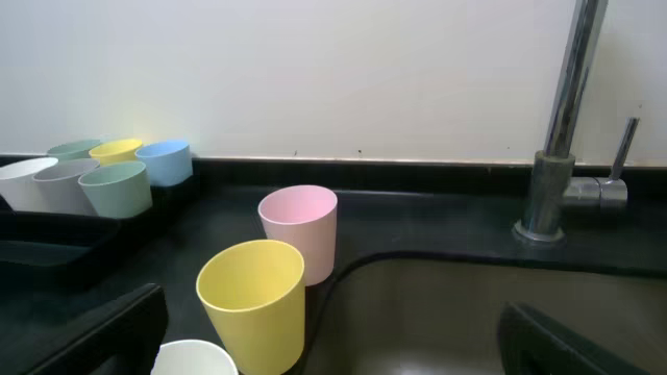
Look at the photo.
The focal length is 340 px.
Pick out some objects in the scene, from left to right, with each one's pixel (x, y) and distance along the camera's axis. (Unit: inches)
white cup: [18, 188]; 17.5 in
black tray: [38, 249]; 17.5 in
gray cup: [58, 184]; 16.7 in
gray cup: [78, 149]; 21.9 in
yellow cup: [108, 153]; 20.9 in
gray cup: [122, 190]; 16.1 in
blue cup: [169, 164]; 19.1 in
yellow cup: [251, 294]; 11.0 in
pink cup: [304, 217]; 14.0 in
sink: [392, 316]; 12.1 in
metal faucet: [553, 165]; 13.4 in

